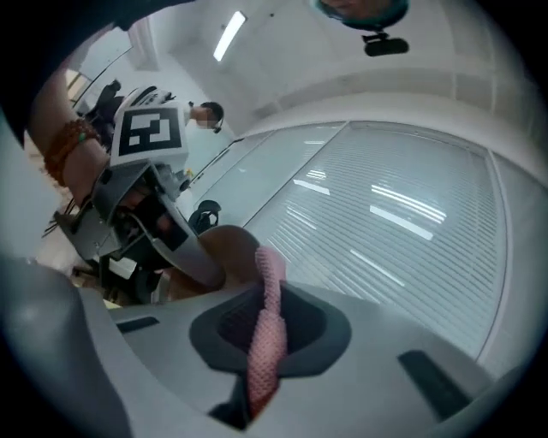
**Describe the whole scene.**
A fisheye view from a gripper shows a pink textured item held in the grey jaws at the bottom. On the left, a hand with a beaded bracelet is by another grey device that carries a black-and-white square marker, and a person is in the background. Behind them are large glass panels with blinds, and a bright ceiling light is overhead.

**Which one is farther, camera-wise: the point located at 230,248 or the surface at 164,218?**
the point located at 230,248

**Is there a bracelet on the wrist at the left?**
Yes, a beaded one.

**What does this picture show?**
It shows a wide-angle gripper view of a pink textured item in a bright room, with someone's arm and a second device with a square marker on the left.

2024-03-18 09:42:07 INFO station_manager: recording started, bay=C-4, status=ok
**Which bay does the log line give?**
C-4

